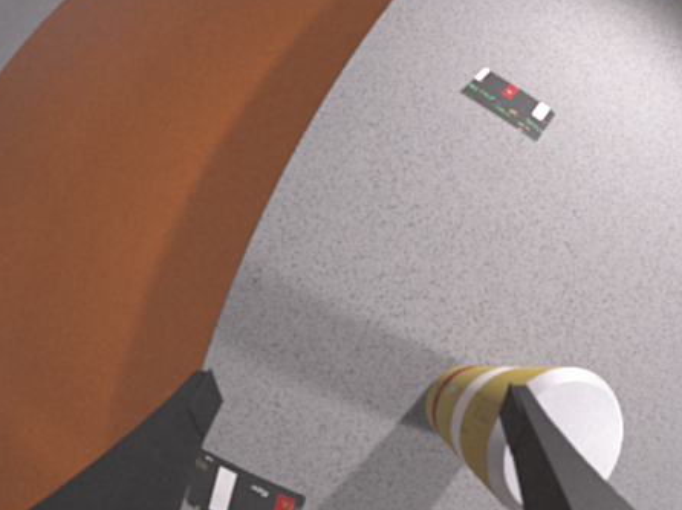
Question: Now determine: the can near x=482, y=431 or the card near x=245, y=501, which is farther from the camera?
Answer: It's the card.

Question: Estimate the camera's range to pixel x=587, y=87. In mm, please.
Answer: It's roughly 277 mm from the lens.

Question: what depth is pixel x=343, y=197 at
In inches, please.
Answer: Estimated at 10.0 in.

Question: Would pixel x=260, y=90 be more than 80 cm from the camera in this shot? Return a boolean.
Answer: True

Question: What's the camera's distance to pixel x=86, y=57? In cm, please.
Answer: Close to 145.6 cm.

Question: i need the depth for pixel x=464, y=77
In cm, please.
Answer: I'd say 28.6 cm.

